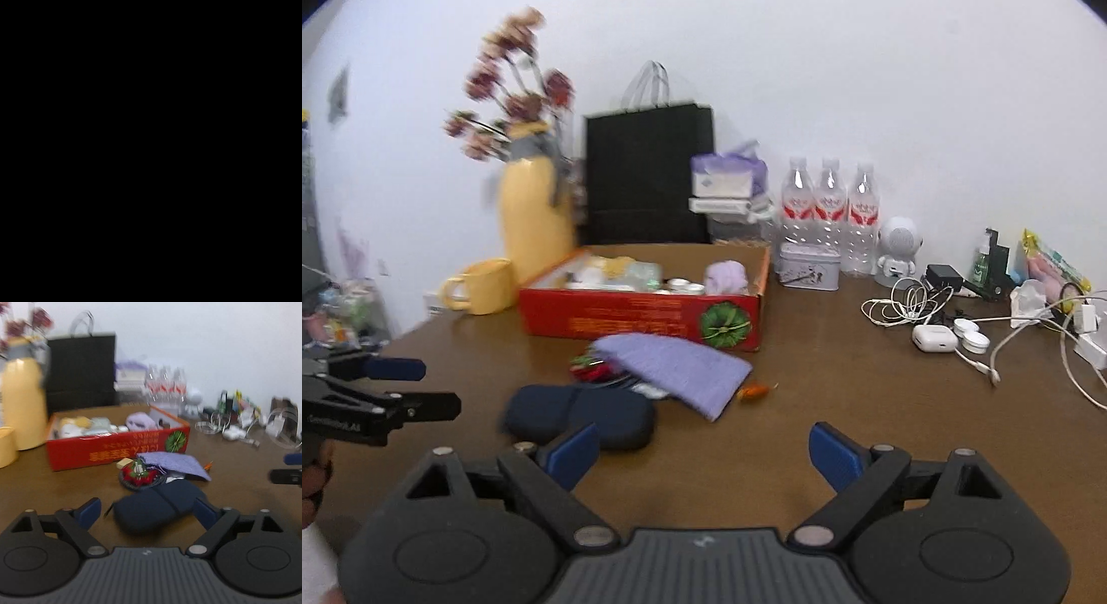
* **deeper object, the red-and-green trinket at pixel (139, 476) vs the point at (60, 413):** point at (60, 413)
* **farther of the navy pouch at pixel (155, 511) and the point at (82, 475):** point at (82, 475)
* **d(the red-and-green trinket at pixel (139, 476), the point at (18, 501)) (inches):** 8.8
